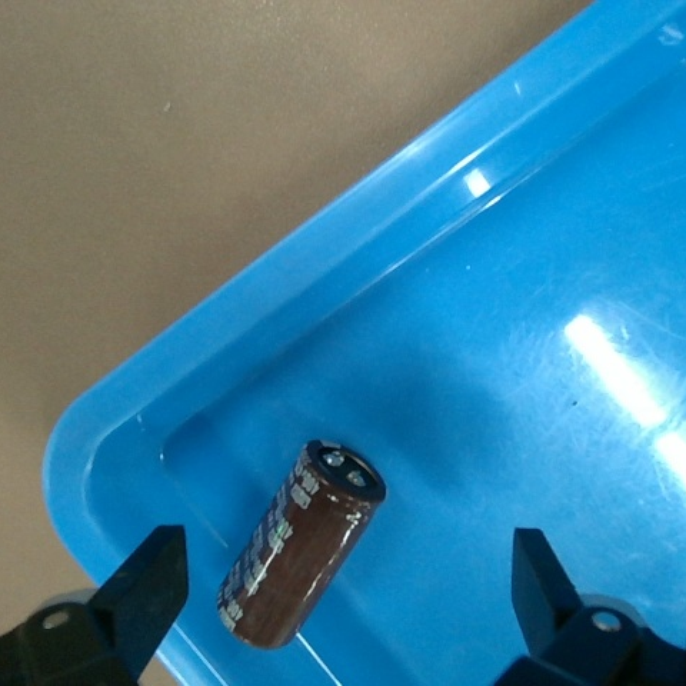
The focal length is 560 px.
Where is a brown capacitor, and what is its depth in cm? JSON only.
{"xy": [299, 543], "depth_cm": 16.0}
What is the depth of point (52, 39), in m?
0.17
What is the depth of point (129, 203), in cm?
17.8
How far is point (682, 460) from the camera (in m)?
0.18
